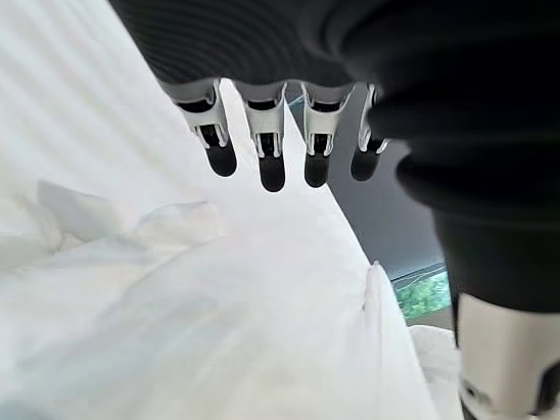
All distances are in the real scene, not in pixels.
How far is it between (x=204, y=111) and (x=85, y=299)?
164 millimetres

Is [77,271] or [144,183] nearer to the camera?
[77,271]

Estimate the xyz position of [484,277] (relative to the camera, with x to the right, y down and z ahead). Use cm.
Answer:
(4.2, 1.4, 6.3)

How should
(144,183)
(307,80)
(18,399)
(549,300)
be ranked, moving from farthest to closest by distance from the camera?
(144,183), (18,399), (307,80), (549,300)

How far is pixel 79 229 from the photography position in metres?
0.250

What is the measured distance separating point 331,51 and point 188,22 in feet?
0.104

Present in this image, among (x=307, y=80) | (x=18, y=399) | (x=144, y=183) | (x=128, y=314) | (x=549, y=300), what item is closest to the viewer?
(x=549, y=300)

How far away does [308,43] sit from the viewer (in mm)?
70

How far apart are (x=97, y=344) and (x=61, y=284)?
0.151 ft

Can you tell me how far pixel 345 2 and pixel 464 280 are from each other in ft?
0.190

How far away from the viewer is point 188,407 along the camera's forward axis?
0.219 m

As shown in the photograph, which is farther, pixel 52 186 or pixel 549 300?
pixel 52 186

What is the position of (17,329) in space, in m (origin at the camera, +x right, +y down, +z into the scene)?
(-0.150, 0.069, 0.183)

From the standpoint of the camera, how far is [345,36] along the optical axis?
0.060 meters

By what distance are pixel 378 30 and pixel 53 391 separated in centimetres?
23.0

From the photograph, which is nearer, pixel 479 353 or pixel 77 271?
pixel 479 353

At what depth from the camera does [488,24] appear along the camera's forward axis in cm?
4.6

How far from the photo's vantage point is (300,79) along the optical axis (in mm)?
88

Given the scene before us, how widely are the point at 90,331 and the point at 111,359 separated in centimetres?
2.3

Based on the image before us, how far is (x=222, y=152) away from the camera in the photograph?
17.2 cm

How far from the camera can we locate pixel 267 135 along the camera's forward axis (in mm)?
166

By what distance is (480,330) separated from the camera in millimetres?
68

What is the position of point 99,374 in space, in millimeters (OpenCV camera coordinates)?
(-113, 103, 197)
